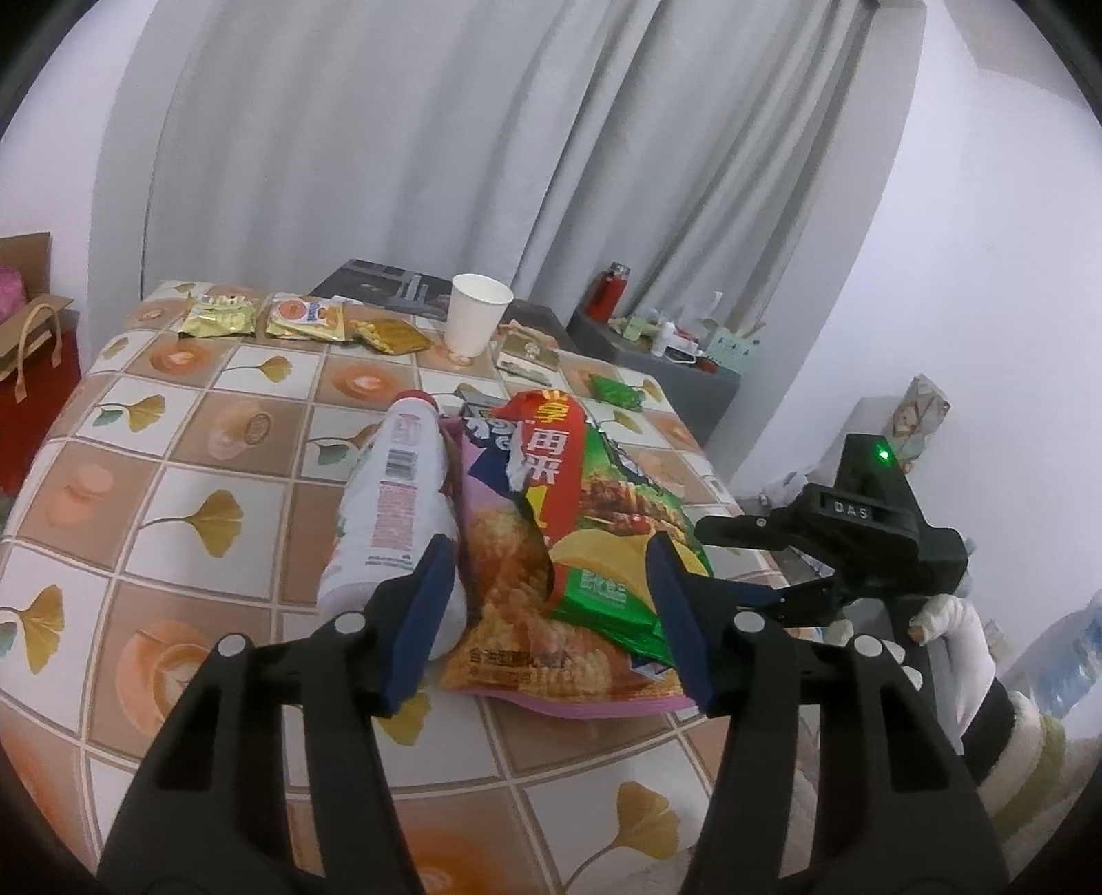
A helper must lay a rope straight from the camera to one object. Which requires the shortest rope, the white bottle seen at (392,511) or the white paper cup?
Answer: The white bottle.
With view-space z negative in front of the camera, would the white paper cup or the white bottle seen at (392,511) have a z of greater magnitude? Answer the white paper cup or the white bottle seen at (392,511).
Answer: The white paper cup.
